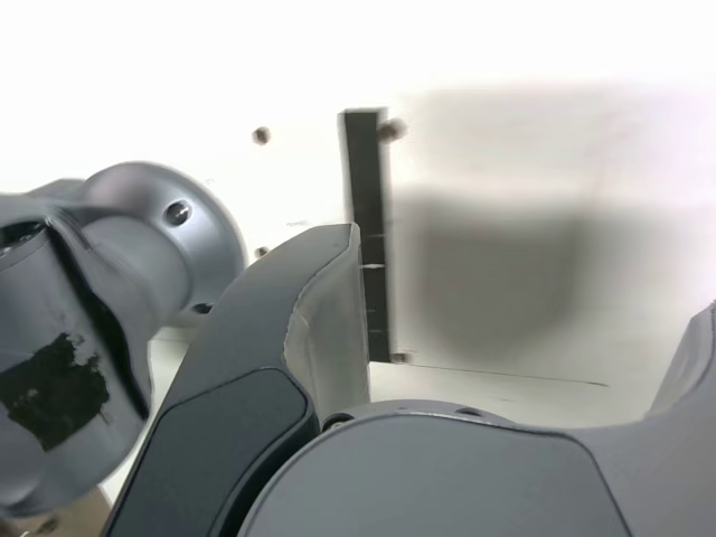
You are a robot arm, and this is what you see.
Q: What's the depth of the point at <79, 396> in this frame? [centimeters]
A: approximately 16.8 centimeters
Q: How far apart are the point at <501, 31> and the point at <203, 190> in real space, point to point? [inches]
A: approximately 6.3 inches
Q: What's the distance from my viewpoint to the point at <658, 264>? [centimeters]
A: approximately 20.4 centimeters
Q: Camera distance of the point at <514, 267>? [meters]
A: approximately 0.221 meters
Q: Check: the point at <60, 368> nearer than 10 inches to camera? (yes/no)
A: yes
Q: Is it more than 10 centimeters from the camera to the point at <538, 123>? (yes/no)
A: yes
